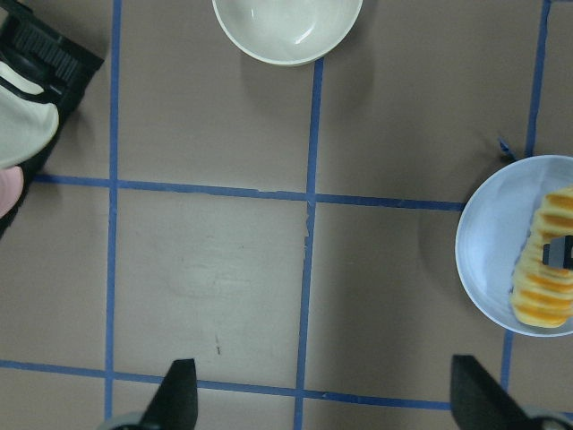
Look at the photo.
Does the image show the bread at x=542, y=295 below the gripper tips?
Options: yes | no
no
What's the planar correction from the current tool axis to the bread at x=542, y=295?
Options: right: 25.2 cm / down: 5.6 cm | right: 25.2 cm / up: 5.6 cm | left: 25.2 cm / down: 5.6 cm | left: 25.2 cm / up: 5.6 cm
right: 25.2 cm / down: 5.6 cm
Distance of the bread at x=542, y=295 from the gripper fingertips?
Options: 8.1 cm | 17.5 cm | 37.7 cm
37.7 cm
